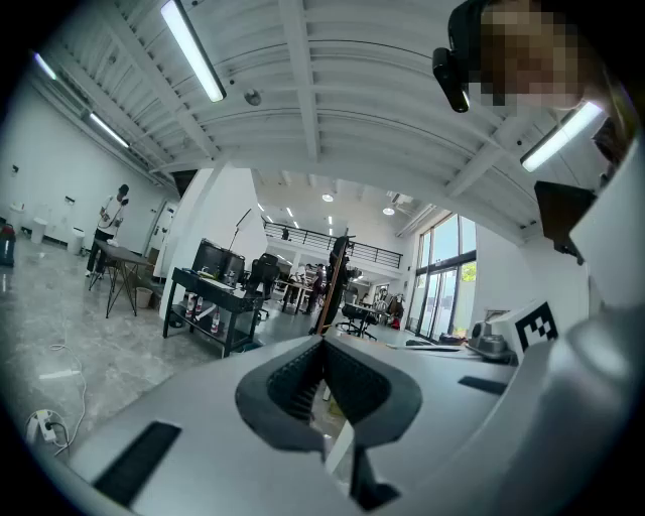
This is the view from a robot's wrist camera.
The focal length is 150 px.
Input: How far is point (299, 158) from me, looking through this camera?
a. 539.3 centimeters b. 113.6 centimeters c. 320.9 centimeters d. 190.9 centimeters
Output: d
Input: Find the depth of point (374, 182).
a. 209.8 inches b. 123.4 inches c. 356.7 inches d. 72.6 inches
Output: d
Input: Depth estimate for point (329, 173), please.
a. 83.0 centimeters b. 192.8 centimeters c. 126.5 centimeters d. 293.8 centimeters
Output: b
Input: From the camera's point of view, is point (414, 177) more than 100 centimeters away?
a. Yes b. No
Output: a
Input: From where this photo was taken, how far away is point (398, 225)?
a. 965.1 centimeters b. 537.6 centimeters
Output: b
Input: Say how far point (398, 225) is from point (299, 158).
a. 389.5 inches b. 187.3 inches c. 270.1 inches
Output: b
